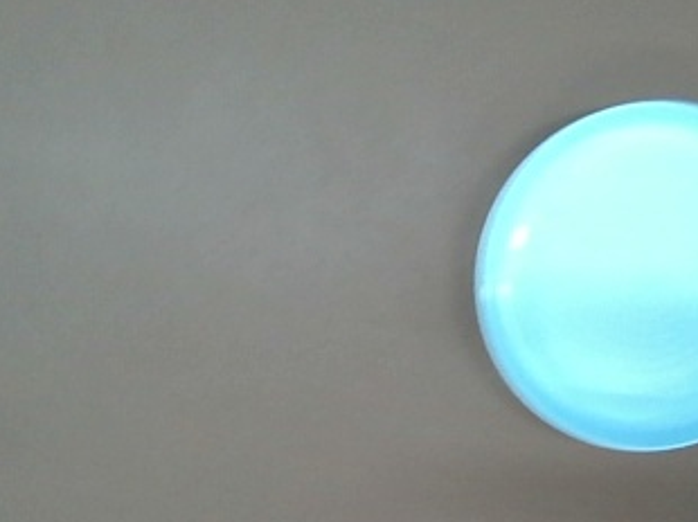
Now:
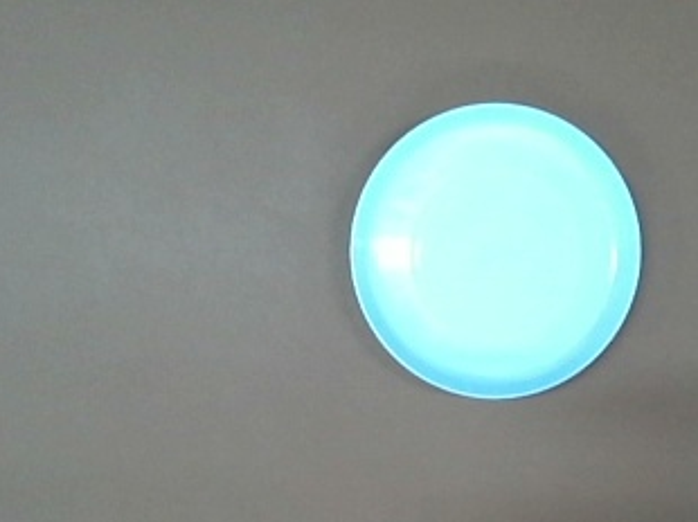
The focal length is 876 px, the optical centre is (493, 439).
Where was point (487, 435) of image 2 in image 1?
[624, 483]
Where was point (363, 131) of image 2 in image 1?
[499, 126]
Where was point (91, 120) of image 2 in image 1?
[181, 105]
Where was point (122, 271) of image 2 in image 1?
[213, 282]
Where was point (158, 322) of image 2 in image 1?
[253, 343]
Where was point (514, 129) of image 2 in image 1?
[681, 130]
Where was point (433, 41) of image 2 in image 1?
[588, 20]
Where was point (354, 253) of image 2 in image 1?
[486, 272]
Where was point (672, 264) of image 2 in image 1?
out of view
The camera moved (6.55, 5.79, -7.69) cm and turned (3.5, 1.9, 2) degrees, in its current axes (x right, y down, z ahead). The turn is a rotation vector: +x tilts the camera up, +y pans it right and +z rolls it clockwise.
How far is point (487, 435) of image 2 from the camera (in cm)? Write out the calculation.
Same point in image 1: (624, 483)
Lens distortion: small
Without the rotation = (624, 483) rotated by (-3.5, -1.9, -2) degrees = (597, 532)
Shift in x = 597 − 487 = 110 px
Pixels from centre = 597 − 493 = 104 px
Depth = (focal length × move right − pixels from centre × move ahead) / shift = (876 × 6.55 − 104 × (-7.69)) / 110 = (5737.8 − (-799.76)) / 110 = 6537.56 / 110 = 59.4 cm
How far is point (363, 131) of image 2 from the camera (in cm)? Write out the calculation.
Same point in image 1: (499, 126)
Lens distortion: small
Without the rotation = (499, 126) rotated by (-3.5, -1.9, -2) degrees = (460, 185)
Shift in x = 460 − 363 = 97 px
Pixels from centre = 460 − 493 = -33 px
Depth = (focal length × move right − pixels from centre × move ahead) / shift = (876 × 6.55 − (-33) × (-7.69)) / 97 = (5737.8 − 253.77) / 97 = 5484.03 / 97 = 56.5 cm
